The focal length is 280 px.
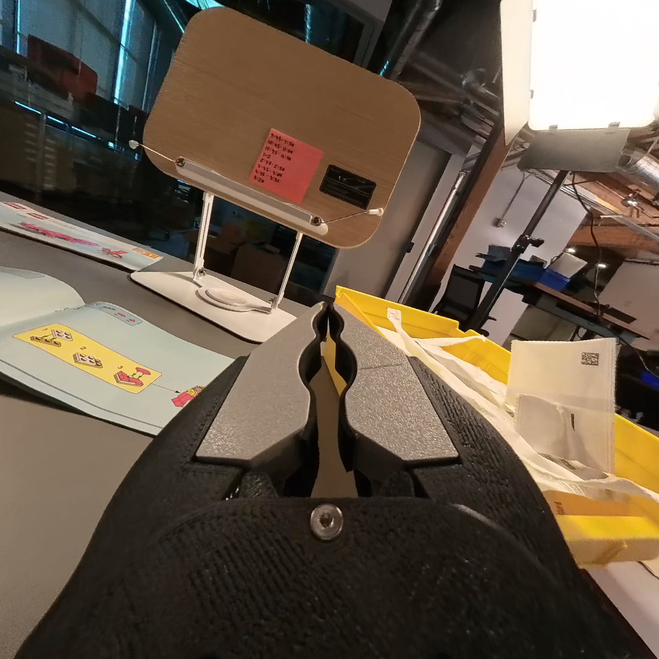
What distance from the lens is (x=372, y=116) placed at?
0.379m

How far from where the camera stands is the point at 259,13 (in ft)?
10.765

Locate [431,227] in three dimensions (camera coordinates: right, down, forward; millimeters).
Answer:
(1493, -1488, 4043)

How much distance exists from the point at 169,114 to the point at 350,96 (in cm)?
24.8

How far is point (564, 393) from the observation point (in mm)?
250

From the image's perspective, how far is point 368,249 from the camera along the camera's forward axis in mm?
4042

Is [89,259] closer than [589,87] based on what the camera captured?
Yes

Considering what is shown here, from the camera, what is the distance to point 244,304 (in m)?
0.439

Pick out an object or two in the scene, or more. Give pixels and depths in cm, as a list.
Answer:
- open instruction booklet (89,356): 21.0 cm
- yellow bin (420,321): 41.7 cm
- wooden book stand (281,125): 37.7 cm

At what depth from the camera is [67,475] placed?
5.54 inches

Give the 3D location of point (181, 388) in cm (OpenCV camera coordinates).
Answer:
(-12.1, 4.8, 22.6)

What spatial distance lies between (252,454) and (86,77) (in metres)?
4.698

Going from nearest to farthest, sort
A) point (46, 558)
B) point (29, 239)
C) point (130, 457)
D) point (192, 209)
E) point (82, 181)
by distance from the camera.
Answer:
1. point (46, 558)
2. point (130, 457)
3. point (29, 239)
4. point (82, 181)
5. point (192, 209)

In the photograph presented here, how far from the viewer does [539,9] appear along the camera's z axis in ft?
1.526

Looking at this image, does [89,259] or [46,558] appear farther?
[89,259]

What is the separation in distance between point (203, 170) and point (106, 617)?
16.58 inches

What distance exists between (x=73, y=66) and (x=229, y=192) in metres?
4.240

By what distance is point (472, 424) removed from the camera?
0.237 ft
